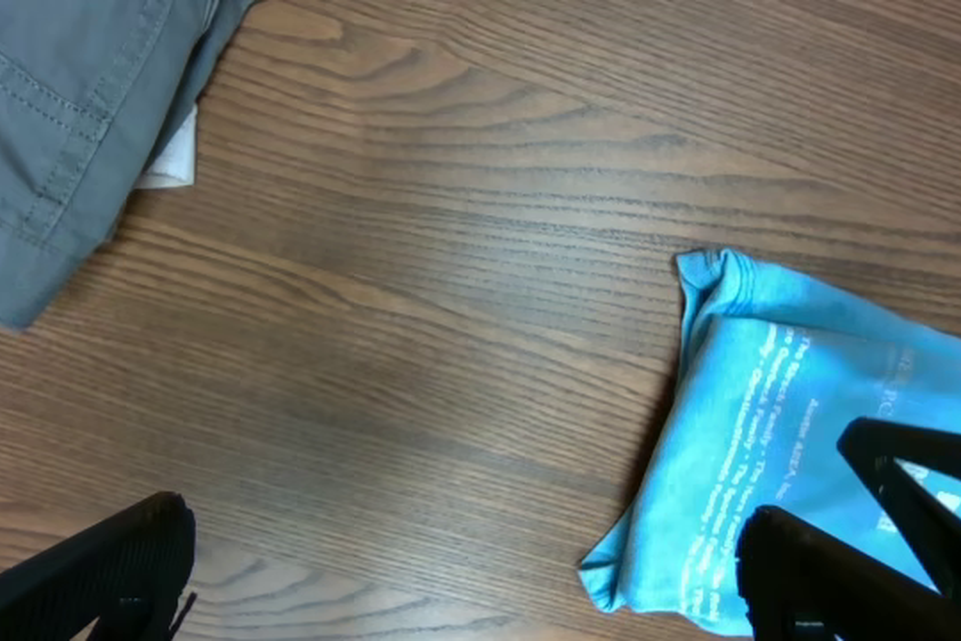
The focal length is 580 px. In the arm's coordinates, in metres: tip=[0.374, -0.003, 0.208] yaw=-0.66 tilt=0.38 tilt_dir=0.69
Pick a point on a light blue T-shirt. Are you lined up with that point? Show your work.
Light blue T-shirt: at (807, 358)
Where the gripper would land: (433, 350)
Gap right in the picture ≈ 0.186 m
Gap up in the picture ≈ 0.000 m
Picture right, in the arm's axes = (cos(yaw), sin(yaw)) = (cos(-0.66), sin(-0.66)) = (0.790, -0.613)
Picture up, in the arm's axes = (-sin(yaw), cos(yaw)) = (0.613, 0.790)
Move = gap right × picture right + gap up × picture up = 0.186 × (0.790, -0.613) + 0.000 × (0.613, 0.790) = (0.147, -0.114) m
New position = tip + move = (0.374, -0.003) + (0.147, -0.114) = (0.521, -0.117) m
Distance to move = √(0.147² + (-0.114)²) = 0.186 m
Lined up (within 0.02 m)? 0.186 ≥ 0.02, so no
